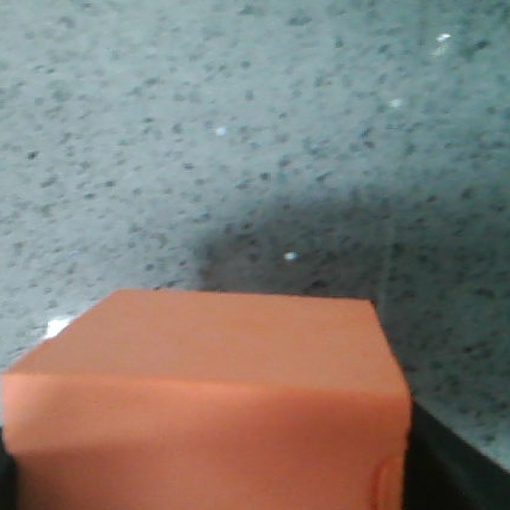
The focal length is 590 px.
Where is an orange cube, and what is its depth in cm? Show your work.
Location: (194, 432)
Edges: (4, 431), (407, 431)
Apparent size = 407 - 4 = 403 px
Actual size ~ 5.9 cm
Distance from the camera = focal length * actual size / apparent size = 590 * 5.9 / 403 = 8.6 cm
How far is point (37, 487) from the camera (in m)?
0.090
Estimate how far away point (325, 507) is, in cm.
8.4
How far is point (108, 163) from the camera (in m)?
0.176
